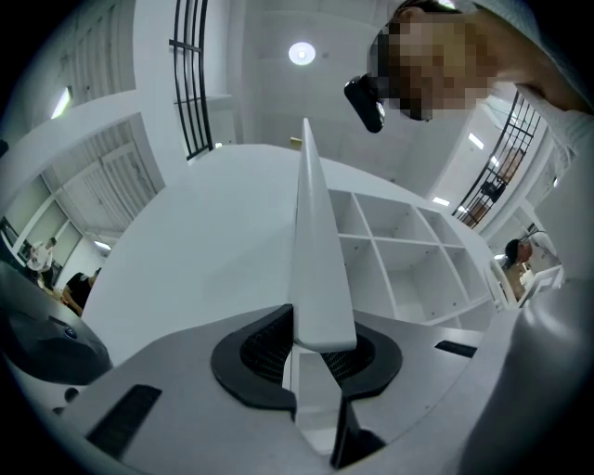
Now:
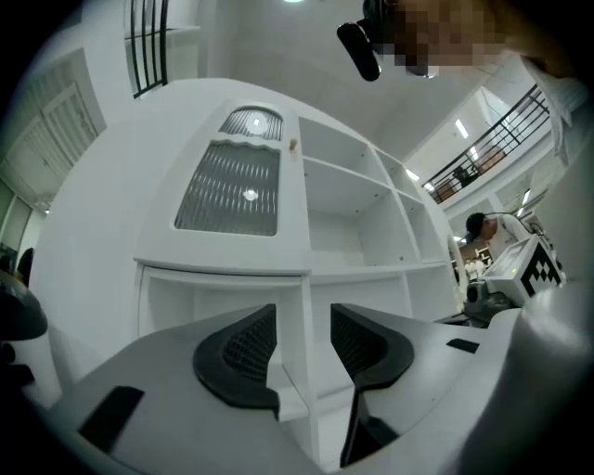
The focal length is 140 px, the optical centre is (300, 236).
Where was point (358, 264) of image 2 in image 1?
[417, 313]
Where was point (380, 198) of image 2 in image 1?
[431, 254]
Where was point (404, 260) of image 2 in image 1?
[456, 305]
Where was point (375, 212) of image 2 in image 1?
[427, 266]
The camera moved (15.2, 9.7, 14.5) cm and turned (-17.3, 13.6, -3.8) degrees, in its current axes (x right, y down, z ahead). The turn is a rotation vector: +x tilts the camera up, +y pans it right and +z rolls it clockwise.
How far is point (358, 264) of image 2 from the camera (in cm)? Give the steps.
Match in image 1: (417, 313)
Lens distortion: too large to triangulate
Depth ≈ 58.0 cm
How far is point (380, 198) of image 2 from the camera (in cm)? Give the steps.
Match in image 1: (431, 254)
Lens distortion: too large to triangulate
Depth ≈ 53.0 cm
